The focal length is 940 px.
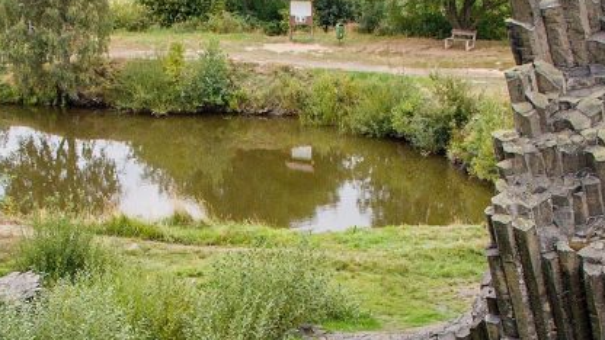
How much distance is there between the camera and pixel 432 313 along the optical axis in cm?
1124

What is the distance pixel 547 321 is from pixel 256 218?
45.0 feet

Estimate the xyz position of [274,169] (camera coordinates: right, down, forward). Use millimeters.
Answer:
(-753, -11, 24873)

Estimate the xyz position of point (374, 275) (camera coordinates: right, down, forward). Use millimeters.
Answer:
(987, 1453, 12964)

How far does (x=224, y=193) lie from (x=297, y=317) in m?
12.5

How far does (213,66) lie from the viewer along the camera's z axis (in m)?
30.9

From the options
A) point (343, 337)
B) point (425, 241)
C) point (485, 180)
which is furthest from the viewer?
point (485, 180)

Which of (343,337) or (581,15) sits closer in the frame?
(581,15)

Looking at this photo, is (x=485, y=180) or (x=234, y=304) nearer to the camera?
(x=234, y=304)

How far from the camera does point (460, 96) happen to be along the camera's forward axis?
25.0m

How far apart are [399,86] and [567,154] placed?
803 inches

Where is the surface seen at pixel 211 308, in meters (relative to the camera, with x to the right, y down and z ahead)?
(-0.94, 1.44, 9.71)

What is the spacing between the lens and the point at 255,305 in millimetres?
9939

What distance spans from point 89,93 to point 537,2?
2555cm

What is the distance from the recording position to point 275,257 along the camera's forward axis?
37.6 feet

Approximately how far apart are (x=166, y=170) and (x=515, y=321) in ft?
61.4

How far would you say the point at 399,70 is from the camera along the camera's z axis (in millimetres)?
30933

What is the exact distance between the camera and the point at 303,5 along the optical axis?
122 ft

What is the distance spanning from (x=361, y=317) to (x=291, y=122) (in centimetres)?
1880

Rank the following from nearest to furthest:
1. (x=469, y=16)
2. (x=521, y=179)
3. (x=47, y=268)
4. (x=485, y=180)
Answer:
1. (x=521, y=179)
2. (x=47, y=268)
3. (x=485, y=180)
4. (x=469, y=16)

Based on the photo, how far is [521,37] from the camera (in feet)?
26.2

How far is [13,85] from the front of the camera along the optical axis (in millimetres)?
31979

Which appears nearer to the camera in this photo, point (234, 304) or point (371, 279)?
point (234, 304)
